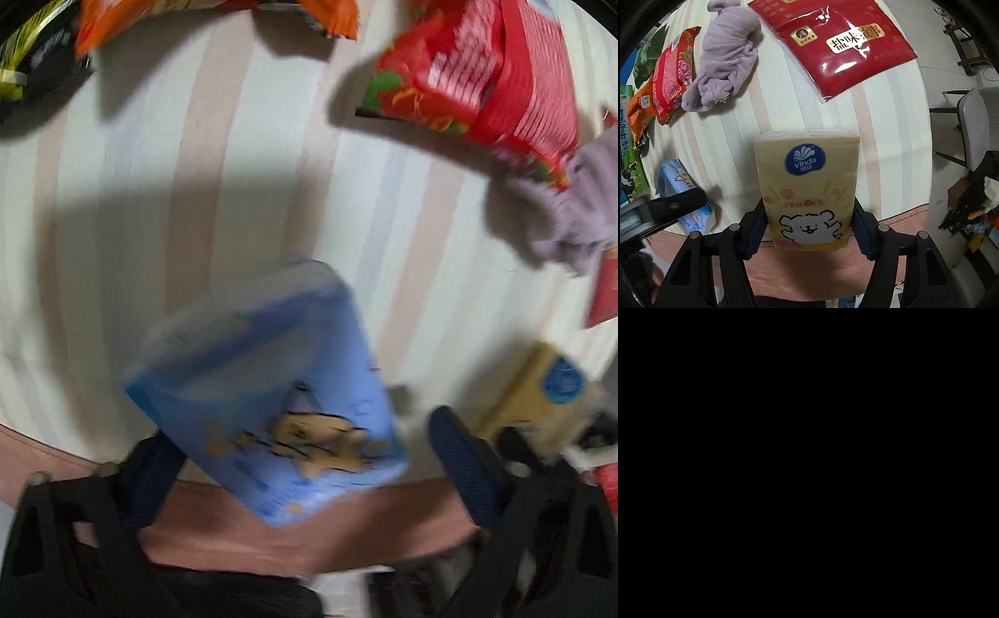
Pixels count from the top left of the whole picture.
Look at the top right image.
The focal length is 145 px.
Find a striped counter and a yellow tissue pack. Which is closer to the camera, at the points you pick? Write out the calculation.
Striped counter: at (892, 132), depth ≈ 9.9 cm
Yellow tissue pack: at (807, 180), depth ≈ 7.8 cm
Compare the depths: 7.8 < 9.9
Answer: yellow tissue pack
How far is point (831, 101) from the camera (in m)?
0.097
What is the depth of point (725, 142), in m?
0.110
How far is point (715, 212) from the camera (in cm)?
13.2
